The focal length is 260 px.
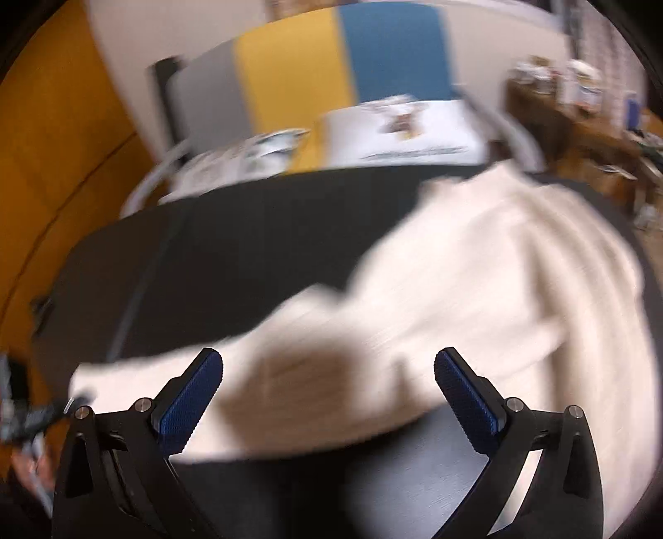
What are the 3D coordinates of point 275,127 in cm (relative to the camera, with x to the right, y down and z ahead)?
(-19.3, -58.4, 85.8)

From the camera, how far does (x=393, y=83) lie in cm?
67.5

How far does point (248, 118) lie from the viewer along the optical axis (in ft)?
2.758

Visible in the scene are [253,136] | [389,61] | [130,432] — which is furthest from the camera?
[253,136]

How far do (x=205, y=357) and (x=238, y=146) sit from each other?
865mm

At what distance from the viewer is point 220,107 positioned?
811 mm

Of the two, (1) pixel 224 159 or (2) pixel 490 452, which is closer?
(2) pixel 490 452

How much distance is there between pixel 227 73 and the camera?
2.300ft

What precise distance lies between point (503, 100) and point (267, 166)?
1.182 meters

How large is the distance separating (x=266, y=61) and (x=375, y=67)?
15.36 inches

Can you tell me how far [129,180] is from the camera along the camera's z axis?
1.048 meters

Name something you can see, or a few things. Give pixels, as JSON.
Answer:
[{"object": "counter", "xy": [248, 231]}, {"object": "sweater", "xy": [476, 282]}]

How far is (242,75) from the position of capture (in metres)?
0.706

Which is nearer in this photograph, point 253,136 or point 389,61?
point 389,61

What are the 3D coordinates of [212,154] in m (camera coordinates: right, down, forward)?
(-0.412, -0.451, 0.798)

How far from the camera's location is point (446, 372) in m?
0.100

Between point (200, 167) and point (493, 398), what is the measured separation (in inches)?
38.38

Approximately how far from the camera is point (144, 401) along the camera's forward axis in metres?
0.066
